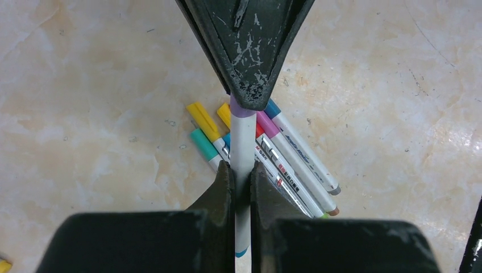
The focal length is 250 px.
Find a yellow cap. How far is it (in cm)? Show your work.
Position in the image: (196, 109)
Opposite edges: (192, 103), (217, 138)
Size in the image = sqrt((217 - 192)**2 + (138 - 103)**2) = 43 px
True size ~ 3.9 cm
Distance from the camera = focal length * true size / size in the image = 250 * 3.9 / 43 = 22.7 cm
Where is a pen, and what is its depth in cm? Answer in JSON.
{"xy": [328, 181], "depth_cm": 22.3}
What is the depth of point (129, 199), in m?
0.226
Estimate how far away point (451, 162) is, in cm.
24.0
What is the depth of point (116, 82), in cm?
23.0
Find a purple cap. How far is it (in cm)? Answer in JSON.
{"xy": [268, 126], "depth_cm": 22.4}
